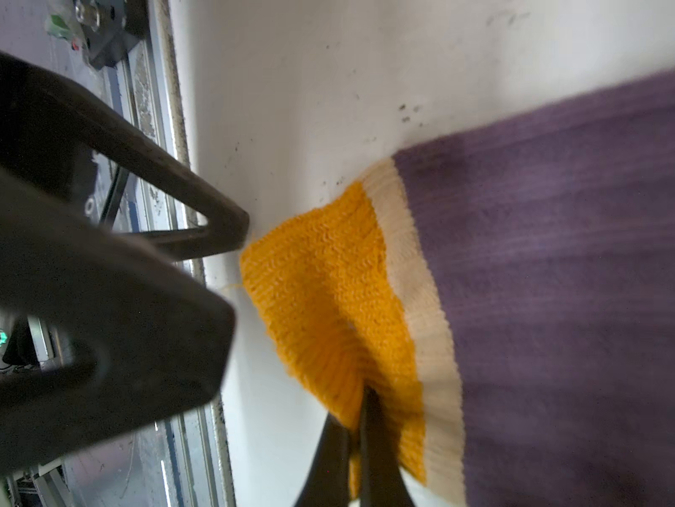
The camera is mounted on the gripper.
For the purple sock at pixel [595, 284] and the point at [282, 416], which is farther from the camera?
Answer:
The point at [282, 416].
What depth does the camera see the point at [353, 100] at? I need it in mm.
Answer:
The depth is 88 millimetres.
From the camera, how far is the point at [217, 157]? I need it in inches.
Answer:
Maybe 5.4 inches.
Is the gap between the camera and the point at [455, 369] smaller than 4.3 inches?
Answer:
Yep.
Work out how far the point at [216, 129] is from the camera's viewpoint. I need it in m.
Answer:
Maybe 0.134 metres.
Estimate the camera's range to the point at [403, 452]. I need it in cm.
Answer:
The depth is 8.3 centimetres.
